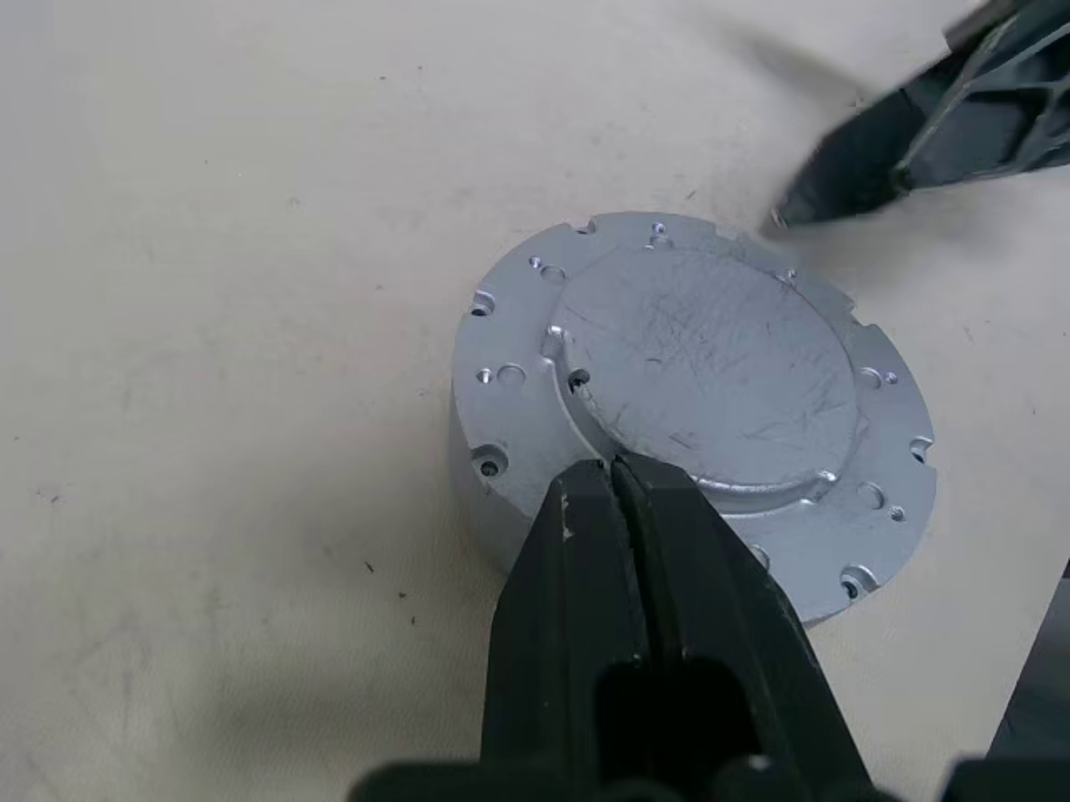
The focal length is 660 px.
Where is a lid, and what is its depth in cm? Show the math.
Position in the image: (704, 360)
Endpoints: (453, 367), (929, 452)
Apparent size = sqrt((929 - 453)**2 + (452 - 367)**2) = 484 px
Real size ~ 8.9 cm
Distance from the camera = focal length * real size / apparent size = 660 * 8.9 / 484 = 12.1 cm
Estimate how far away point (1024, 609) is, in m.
0.159
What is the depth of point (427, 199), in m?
0.185
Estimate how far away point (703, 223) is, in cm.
14.5
